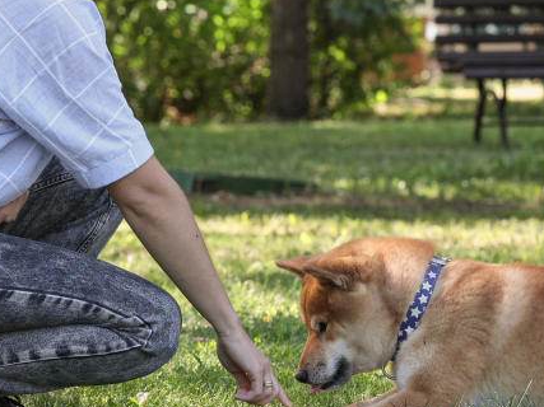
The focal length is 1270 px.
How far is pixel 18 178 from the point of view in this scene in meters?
3.23

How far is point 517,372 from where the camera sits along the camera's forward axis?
3.67 metres

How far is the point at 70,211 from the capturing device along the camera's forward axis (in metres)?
3.73

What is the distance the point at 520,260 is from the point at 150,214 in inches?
128

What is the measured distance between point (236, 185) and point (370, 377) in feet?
14.9

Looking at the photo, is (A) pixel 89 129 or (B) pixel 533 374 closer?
(A) pixel 89 129

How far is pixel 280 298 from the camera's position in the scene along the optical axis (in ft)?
17.4

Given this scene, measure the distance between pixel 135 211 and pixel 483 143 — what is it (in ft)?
32.4

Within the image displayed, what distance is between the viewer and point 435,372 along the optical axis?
3.66 metres

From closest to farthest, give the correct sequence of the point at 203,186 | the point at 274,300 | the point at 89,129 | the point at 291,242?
the point at 89,129 < the point at 274,300 < the point at 291,242 < the point at 203,186

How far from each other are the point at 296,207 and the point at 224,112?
28.8ft

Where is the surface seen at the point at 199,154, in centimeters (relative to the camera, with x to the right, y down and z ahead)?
(-64, -43, 1124)

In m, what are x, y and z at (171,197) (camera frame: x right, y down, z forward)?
(-0.24, -0.01, 3.11)

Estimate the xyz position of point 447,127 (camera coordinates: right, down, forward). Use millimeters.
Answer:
(2038, -879, 14629)

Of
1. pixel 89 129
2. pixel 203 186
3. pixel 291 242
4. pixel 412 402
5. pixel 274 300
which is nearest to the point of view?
pixel 89 129

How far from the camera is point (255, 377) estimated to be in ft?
10.5

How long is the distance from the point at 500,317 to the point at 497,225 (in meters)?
3.55

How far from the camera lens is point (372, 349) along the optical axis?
3787mm

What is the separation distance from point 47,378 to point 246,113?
13531 mm

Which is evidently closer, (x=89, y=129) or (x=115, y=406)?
(x=89, y=129)

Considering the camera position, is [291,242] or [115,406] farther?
[291,242]

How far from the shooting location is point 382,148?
1197 centimetres

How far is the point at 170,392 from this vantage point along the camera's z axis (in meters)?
3.95
